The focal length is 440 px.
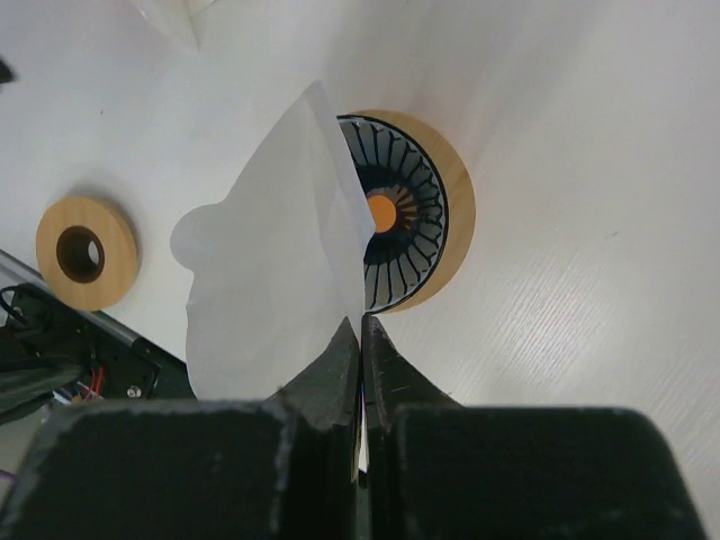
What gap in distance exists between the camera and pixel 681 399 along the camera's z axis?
1.208ft

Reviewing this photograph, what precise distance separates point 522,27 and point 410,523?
0.407 meters

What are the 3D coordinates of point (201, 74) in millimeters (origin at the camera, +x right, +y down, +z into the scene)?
(-158, -192, 423)

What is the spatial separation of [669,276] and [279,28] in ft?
1.311

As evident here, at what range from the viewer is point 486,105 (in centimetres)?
36.7

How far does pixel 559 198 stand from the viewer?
36.5 cm

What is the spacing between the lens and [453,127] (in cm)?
37.6

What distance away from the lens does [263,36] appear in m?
0.403

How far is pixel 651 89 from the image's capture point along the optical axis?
33.8 cm

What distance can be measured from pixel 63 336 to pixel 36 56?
0.300 meters

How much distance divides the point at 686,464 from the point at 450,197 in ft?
1.098

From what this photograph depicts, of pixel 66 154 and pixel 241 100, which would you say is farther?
pixel 66 154

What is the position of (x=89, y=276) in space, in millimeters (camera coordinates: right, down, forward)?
(-295, 3, 467)

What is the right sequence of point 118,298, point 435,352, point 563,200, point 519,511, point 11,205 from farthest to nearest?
point 11,205, point 118,298, point 435,352, point 563,200, point 519,511

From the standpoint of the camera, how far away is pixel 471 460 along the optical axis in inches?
1.25

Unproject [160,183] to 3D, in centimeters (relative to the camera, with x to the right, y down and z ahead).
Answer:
(-21.1, -9.2, 45.2)

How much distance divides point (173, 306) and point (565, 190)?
1.315 ft

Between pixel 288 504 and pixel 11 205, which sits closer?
pixel 288 504

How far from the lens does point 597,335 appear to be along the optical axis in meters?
0.375

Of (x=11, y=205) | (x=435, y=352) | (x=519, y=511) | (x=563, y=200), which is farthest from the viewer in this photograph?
(x=11, y=205)

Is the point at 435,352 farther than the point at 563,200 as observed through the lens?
Yes

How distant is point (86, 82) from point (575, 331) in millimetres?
540

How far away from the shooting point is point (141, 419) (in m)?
0.034
